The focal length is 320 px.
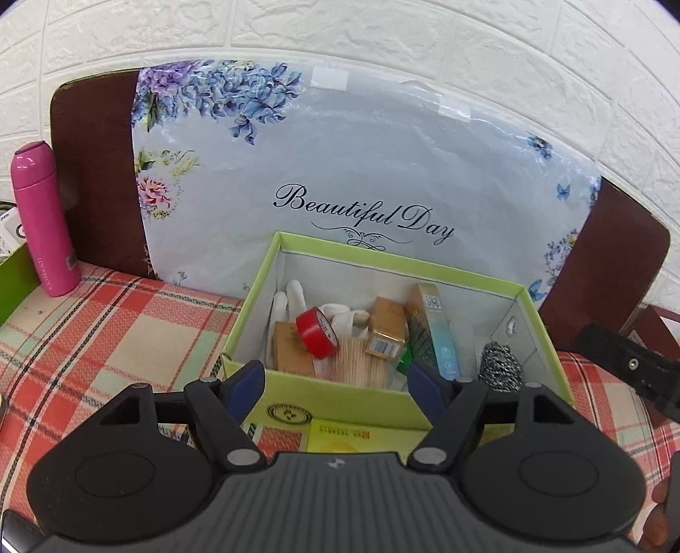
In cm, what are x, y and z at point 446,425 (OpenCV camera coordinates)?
(2.8, 3.5, 7.1)

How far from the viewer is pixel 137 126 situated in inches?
9.36

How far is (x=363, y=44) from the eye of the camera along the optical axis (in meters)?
0.21

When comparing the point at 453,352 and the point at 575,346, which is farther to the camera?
the point at 575,346

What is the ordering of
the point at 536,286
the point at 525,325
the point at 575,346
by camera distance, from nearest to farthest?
the point at 525,325 < the point at 536,286 < the point at 575,346

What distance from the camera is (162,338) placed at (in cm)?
28.7

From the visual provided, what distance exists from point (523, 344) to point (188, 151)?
39.0 centimetres

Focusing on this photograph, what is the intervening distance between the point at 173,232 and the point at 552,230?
413mm

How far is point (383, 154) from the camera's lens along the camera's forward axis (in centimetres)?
25.3

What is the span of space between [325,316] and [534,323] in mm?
223

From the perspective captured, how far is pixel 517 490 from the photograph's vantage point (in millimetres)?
43

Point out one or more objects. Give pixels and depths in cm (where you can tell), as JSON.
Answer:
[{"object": "steel scourer", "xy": [500, 362], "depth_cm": 26.7}, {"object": "light green box", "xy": [340, 398], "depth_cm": 19.6}, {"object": "red tape roll", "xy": [317, 332], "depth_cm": 26.9}, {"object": "tall blue-gold carton", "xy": [438, 336], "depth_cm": 27.1}, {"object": "pink flask", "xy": [43, 221]}]

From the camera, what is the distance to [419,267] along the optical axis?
0.31 meters

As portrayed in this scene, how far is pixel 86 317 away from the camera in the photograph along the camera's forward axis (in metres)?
0.28

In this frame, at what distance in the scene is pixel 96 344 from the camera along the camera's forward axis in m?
0.26

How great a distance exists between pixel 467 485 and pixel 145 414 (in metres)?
0.08

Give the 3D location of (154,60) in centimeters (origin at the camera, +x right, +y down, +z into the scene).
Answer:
(-18.2, -22.9, 21.7)

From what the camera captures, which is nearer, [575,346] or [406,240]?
[406,240]
